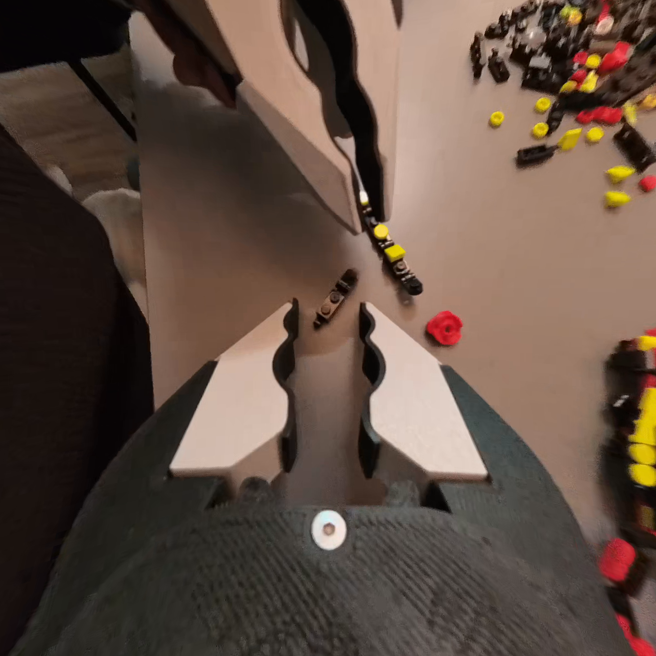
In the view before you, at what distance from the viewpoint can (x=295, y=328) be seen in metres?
0.127

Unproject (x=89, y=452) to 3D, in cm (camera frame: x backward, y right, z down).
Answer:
(-13.5, -11.1, 5.8)

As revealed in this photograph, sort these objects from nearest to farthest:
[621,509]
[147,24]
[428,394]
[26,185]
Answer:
[428,394]
[621,509]
[26,185]
[147,24]

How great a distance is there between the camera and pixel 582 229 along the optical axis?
0.533 ft

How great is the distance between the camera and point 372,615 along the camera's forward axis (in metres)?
0.041

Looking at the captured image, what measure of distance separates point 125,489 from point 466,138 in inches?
9.19

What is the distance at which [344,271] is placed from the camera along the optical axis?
16.6 centimetres

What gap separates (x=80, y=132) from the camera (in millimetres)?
1125

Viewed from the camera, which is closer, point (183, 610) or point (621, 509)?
point (183, 610)

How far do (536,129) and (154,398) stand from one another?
0.271 metres

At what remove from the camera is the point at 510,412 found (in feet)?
0.467

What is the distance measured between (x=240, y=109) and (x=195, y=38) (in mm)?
20

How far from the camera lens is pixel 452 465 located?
6.4 cm

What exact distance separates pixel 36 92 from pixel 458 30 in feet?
5.800

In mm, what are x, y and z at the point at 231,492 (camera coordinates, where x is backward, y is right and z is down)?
(-65, -21, 37)

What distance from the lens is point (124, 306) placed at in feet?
0.551

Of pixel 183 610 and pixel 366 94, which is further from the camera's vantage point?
pixel 366 94

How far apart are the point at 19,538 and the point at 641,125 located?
0.379m

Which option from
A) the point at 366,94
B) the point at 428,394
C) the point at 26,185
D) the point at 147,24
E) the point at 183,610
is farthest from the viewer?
the point at 147,24

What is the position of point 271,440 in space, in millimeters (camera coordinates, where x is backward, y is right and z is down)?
(-69, -13, 27)

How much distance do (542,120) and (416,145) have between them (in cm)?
8.0

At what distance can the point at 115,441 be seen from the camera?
15.1 centimetres

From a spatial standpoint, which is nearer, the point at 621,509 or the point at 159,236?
the point at 621,509
